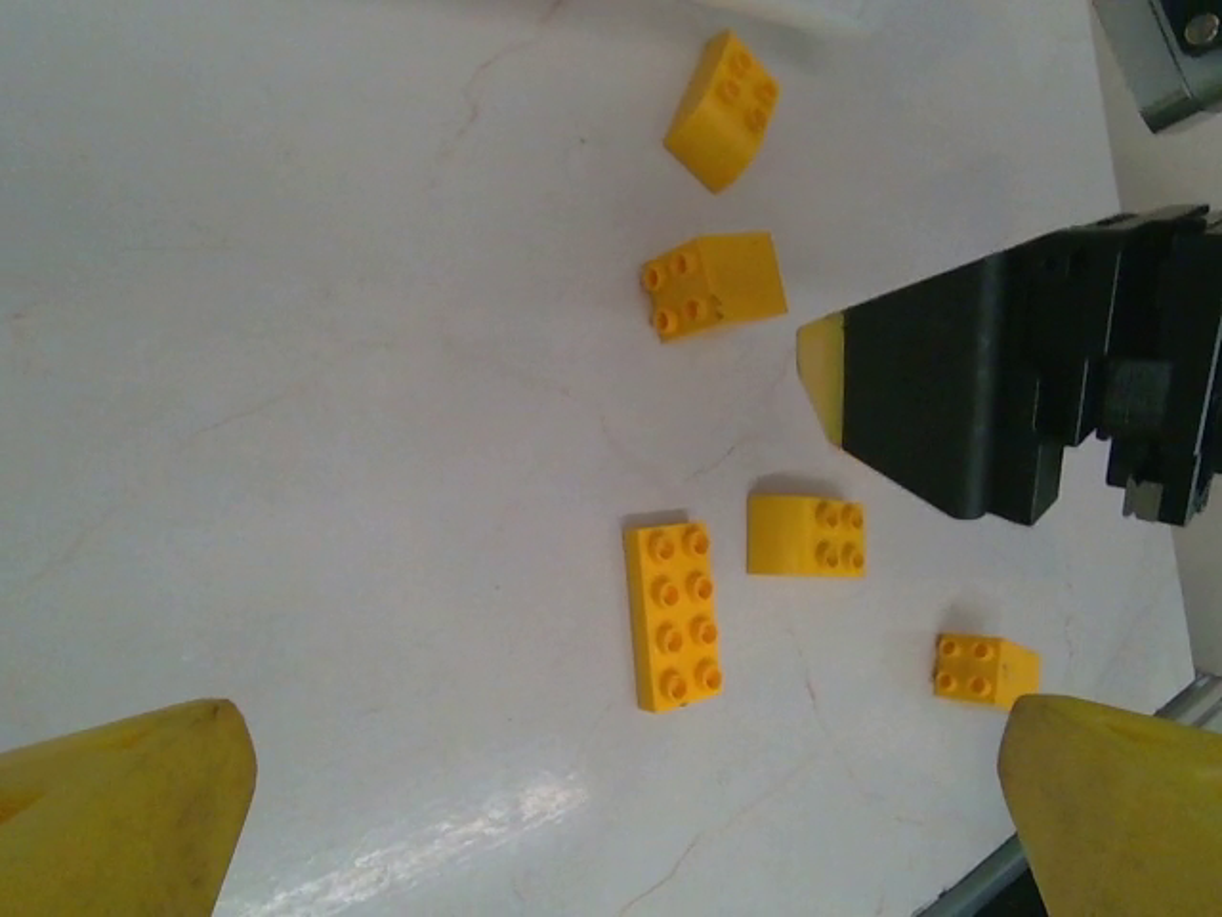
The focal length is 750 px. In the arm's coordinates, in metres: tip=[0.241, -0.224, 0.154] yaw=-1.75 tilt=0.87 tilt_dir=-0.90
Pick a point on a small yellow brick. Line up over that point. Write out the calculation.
Small yellow brick: pixel (799, 535)
Where the gripper would land: (312, 655)
Error right in the picture ~ 0.176 m
Error up in the picture ~ 0.037 m
Picture right, in the arm's axes = (cos(yaw), sin(yaw)) = (cos(-1.75), sin(-1.75)) = (-0.178, -0.984)
Picture up, in the arm's axes = (-sin(yaw), cos(yaw)) = (0.984, -0.178)
Move = error right * picture right + error up * picture up = 0.176 * (-0.178, -0.984) + 0.037 * (0.984, -0.178) = (0.005, -0.180) m
New position = tip + move = (0.241, -0.224) + (0.005, -0.180) = (0.246, -0.404) m
Length of the move = sqrt(0.005**2 + (-0.180)**2) = 0.180 m
Already lined up (within 0.02 m)? 0.180 >= 0.02, so no
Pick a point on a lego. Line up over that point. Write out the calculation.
Lego: pixel (669, 554)
Where the gripper would land: (312, 655)
Error right in the picture ~ 0.115 m
Error up in the picture ~ 0.029 m
Picture right, in the arm's axes = (cos(yaw), sin(yaw)) = (cos(-1.75), sin(-1.75)) = (-0.178, -0.984)
Picture up, in the arm's axes = (-sin(yaw), cos(yaw)) = (0.984, -0.178)
Move = error right * picture right + error up * picture up = 0.115 * (-0.178, -0.984) + 0.029 * (0.984, -0.178) = (0.008, -0.118) m
New position = tip + move = (0.241, -0.224) + (0.008, -0.118) = (0.249, -0.342) m
Length of the move = sqrt(0.008**2 + (-0.118)**2) = 0.118 m
Already lined up (within 0.02 m)? 0.118 >= 0.02, so no
